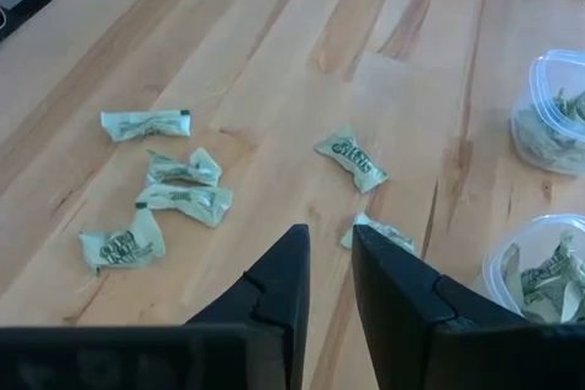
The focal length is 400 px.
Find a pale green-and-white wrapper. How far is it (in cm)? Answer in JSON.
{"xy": [126, 125], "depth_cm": 28.2}
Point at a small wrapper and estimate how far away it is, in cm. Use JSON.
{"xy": [203, 203], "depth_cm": 25.6}
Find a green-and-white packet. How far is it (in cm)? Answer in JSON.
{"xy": [200, 172], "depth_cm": 26.4}
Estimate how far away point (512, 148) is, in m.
0.324
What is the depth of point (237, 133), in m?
0.299
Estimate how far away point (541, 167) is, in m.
0.315
